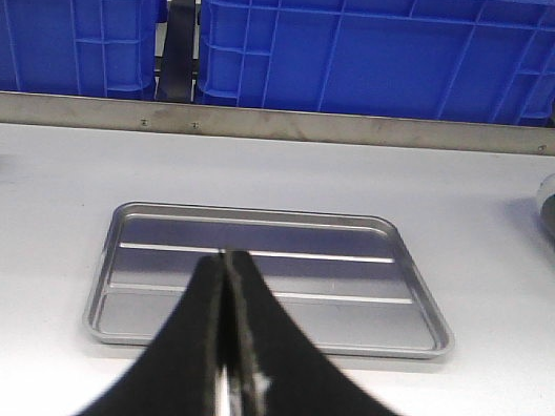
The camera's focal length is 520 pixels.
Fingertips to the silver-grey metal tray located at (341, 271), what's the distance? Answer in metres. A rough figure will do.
Around 0.30 metres to the silver-grey metal tray located at (341, 271).

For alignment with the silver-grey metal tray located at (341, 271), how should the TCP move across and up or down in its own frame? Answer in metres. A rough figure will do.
To line the gripper up with the silver-grey metal tray located at (341, 271) in its own frame, it should move 0.09 metres right and 0.15 metres down.

